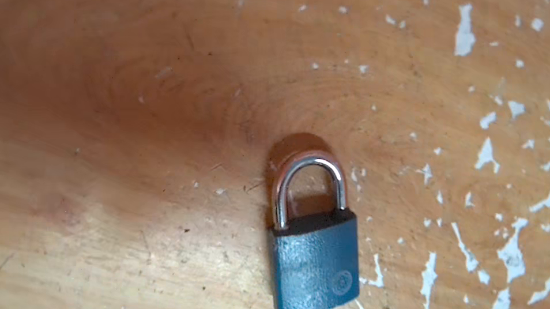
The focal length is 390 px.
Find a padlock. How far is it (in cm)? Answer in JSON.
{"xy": [316, 266], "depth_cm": 15.6}
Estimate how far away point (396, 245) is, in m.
0.180
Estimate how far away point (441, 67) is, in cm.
16.6
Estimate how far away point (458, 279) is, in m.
0.193
